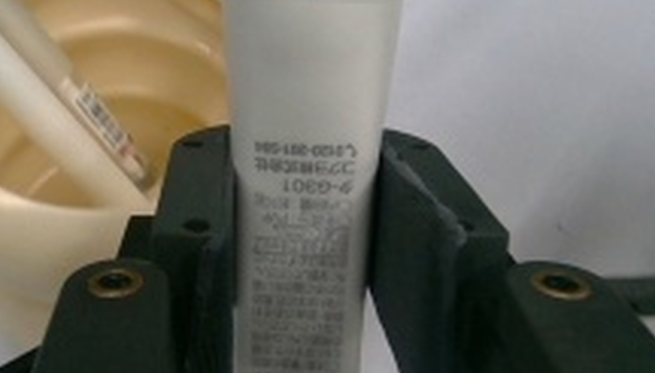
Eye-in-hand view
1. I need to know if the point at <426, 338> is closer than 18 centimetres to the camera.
yes
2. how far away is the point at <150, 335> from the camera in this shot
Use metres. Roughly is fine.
0.06 metres
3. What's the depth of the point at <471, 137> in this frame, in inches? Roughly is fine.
12 inches
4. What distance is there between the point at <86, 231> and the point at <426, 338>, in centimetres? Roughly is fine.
8 centimetres
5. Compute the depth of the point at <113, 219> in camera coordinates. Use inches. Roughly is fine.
5 inches
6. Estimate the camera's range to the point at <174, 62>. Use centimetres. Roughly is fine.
20 centimetres
